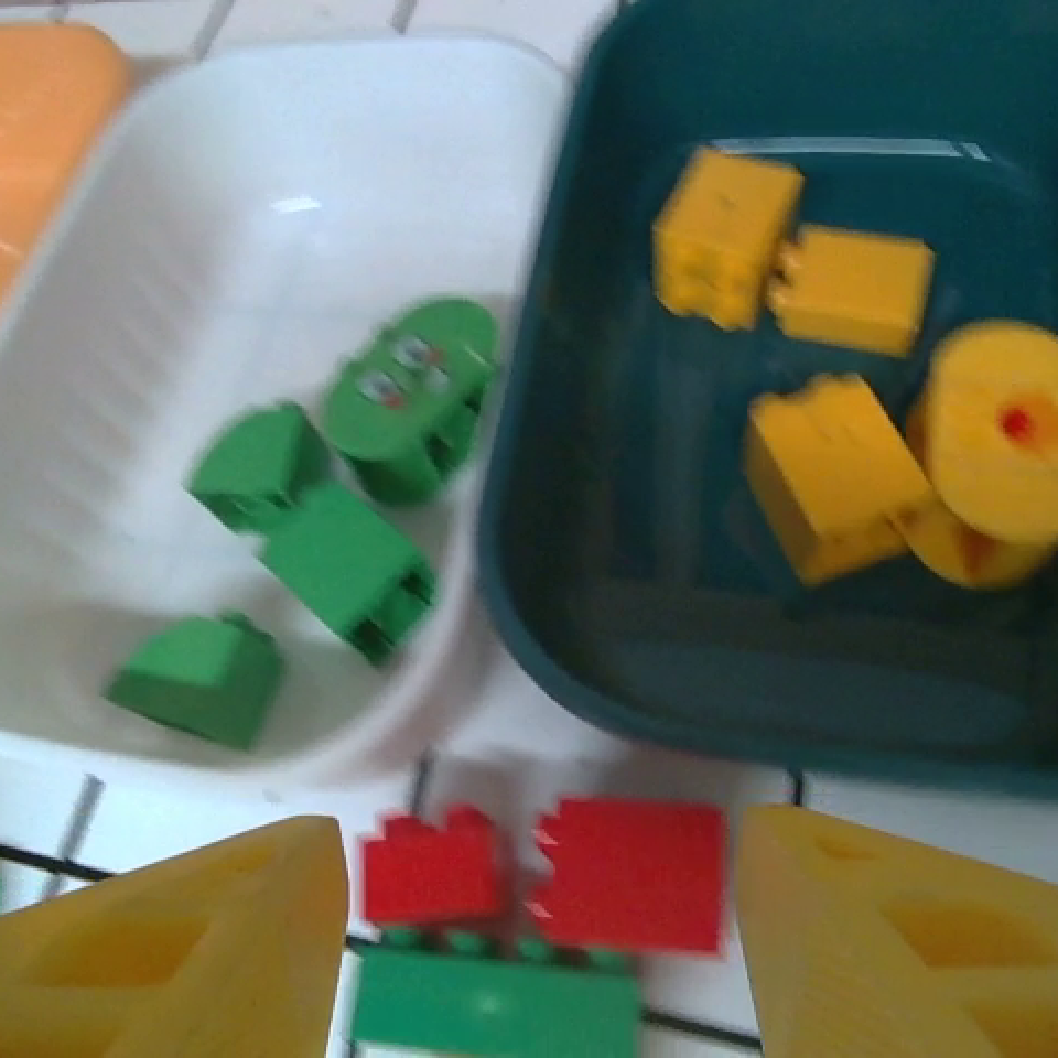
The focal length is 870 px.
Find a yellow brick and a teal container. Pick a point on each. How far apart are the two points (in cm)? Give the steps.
Yellow brick: pixel (854, 287), depth ≈ 26.3 cm
Teal container: pixel (1034, 137), depth ≈ 27.5 cm
Offset in the image plane ≈ 8.1 cm
Depth offset = 27.5 - 26.3 = 1.2 cm
Total distance = √(offset in the image plane² + depth offset²) = √(8.1² + 1.2²) = 8.2 cm
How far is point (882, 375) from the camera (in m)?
0.27
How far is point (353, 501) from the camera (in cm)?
24.5
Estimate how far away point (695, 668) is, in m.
0.24
